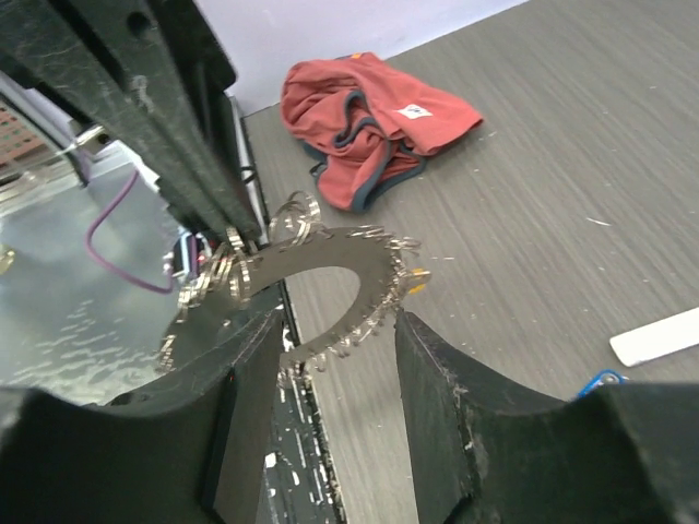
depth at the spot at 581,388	412 millimeters
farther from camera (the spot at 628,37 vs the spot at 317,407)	The spot at 628,37
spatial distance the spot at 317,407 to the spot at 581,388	267 millimeters
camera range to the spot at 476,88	637 millimeters
